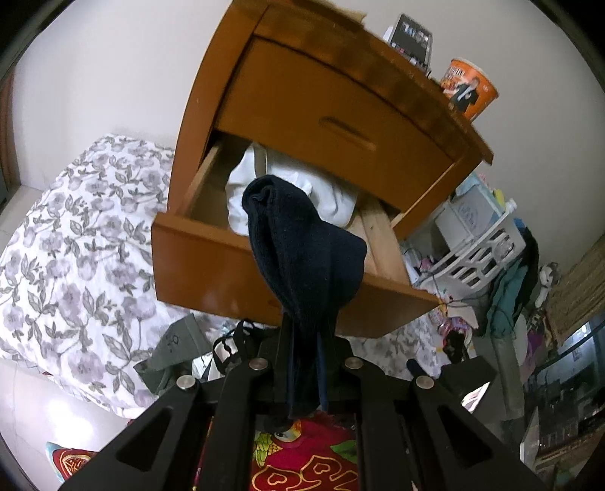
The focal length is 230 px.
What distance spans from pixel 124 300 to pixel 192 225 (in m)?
0.287

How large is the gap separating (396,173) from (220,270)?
31.7cm

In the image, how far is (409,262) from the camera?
0.778 m

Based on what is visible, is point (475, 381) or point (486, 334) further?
point (486, 334)

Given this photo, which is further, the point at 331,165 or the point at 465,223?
the point at 465,223

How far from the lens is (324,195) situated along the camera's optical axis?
395 millimetres

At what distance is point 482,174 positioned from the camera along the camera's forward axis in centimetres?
68.5

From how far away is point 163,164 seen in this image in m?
0.541

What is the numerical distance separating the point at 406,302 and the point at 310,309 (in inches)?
9.29

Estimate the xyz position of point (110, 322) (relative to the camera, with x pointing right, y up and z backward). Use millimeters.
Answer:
(-326, -108, -286)

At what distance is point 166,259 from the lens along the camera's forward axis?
190 millimetres

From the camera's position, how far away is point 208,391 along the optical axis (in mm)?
65

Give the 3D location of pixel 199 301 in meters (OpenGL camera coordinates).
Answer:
(-0.121, -0.050, -0.256)

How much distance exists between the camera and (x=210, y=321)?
1.274 feet

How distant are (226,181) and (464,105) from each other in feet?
1.441

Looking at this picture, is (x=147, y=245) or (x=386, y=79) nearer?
(x=386, y=79)

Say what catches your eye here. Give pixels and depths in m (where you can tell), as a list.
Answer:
- grey cloth (177, 351): 0.300 m
- phone (411, 38)
- orange cup (469, 88)
- dark navy sock (306, 249): 0.095 m

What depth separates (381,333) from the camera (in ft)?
1.230
